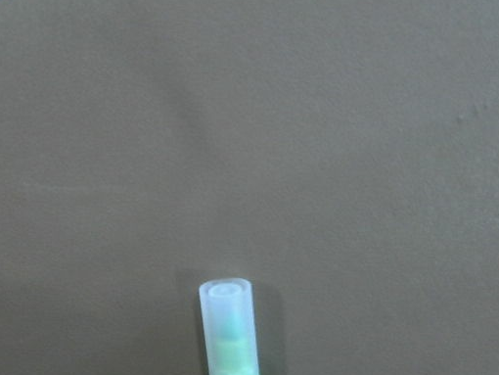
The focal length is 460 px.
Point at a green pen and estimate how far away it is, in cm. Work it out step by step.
Position in the image: (225, 298)
Edge pixels: (209, 363), (256, 359)
Apparent size = √((256 - 209)² + (363 - 359)²) = 47 px
True size ≈ 1.5 cm
Depth = focal length × true size / apparent size = 460 × 1.5 / 47 = 14.7 cm
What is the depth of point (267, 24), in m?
0.129
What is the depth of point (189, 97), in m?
0.132
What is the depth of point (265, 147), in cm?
13.6
